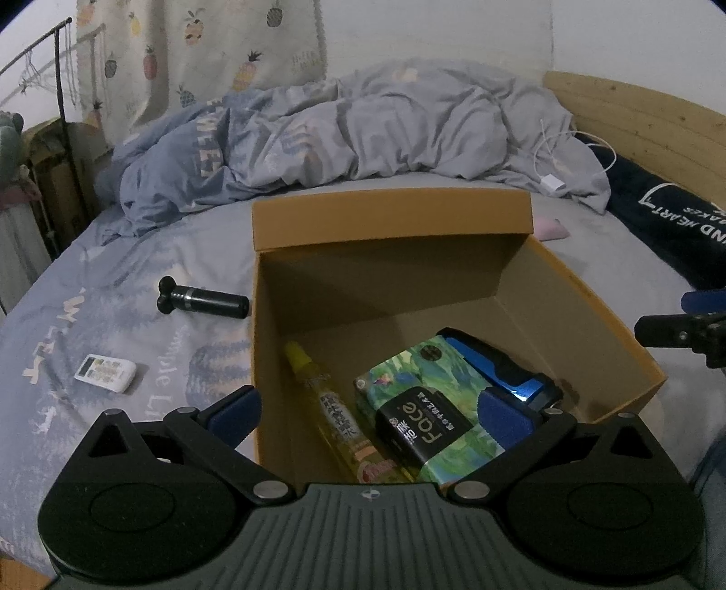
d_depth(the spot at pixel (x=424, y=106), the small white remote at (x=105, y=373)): 51.5cm.
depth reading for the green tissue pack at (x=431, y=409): 24.2cm.
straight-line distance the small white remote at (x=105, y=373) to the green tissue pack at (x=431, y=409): 37.5cm.
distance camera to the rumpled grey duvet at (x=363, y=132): 81.3cm.
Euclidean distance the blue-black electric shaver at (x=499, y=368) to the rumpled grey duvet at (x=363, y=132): 75.9cm.
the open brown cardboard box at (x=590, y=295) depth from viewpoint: 25.6cm.
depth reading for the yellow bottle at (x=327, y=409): 26.7cm.
